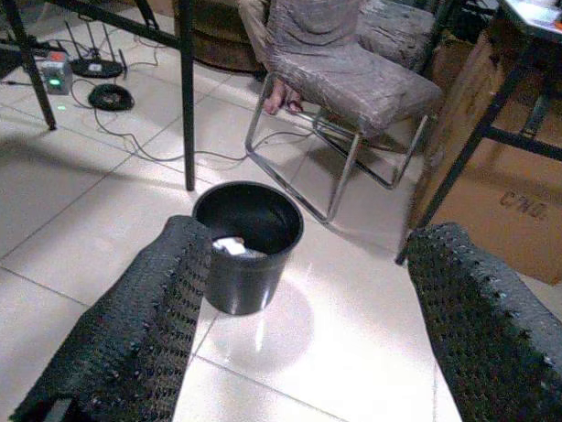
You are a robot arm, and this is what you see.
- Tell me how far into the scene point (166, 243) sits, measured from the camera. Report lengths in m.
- 0.079 m
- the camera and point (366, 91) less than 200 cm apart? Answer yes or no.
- Yes
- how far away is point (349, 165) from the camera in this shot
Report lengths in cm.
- 101.9 cm
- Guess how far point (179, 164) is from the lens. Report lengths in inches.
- 49.8 in
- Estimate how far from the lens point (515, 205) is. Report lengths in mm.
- 1008 mm
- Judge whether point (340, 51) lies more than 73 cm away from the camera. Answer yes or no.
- Yes
